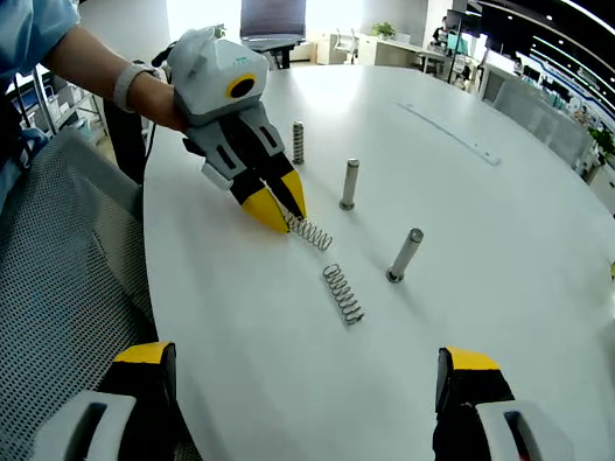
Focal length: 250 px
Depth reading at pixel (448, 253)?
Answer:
Approximately 23.3 centimeters
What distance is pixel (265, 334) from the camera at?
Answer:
Approximately 17.7 centimeters
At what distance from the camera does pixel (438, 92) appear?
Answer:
Approximately 69.7 centimeters
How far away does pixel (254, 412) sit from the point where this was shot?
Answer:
Approximately 13.6 centimeters
